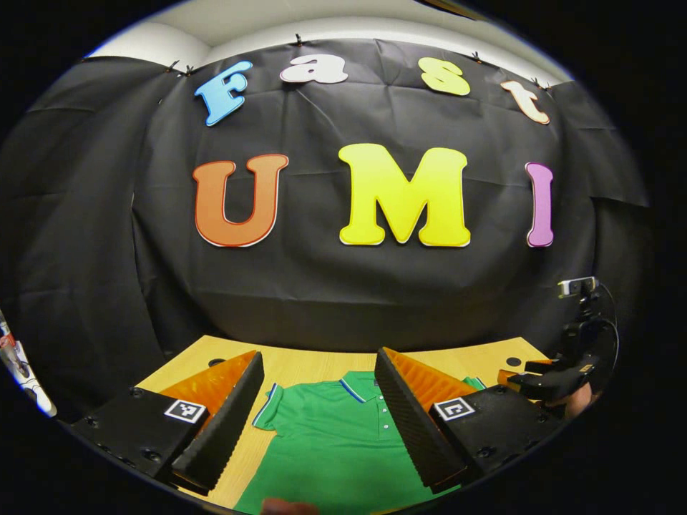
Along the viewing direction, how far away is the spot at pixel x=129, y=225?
about 48.0 cm
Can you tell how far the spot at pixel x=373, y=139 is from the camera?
about 52.2 cm
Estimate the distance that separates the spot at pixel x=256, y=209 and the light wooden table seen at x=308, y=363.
about 47.8 cm
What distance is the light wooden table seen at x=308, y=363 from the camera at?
about 52.6 cm
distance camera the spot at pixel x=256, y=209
about 56.0 cm
